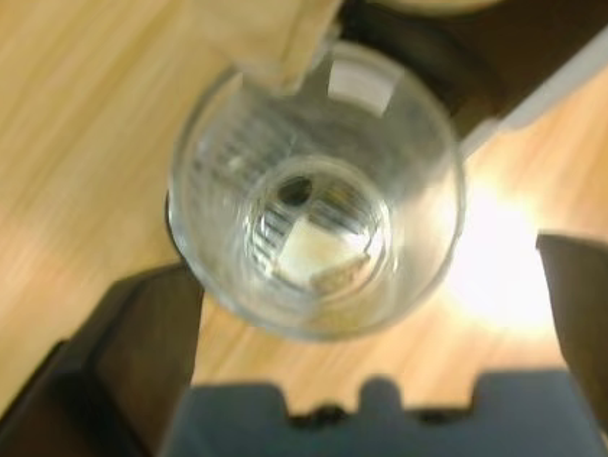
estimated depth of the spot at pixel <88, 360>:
8 centimeters
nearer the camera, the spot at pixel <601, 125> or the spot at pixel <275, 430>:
The spot at pixel <275, 430>
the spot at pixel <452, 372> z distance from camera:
21 centimeters
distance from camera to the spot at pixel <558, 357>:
21 centimeters
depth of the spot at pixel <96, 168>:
21 centimeters
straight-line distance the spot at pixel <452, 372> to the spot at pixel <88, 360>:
18 centimeters
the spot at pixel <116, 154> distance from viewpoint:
22 centimeters
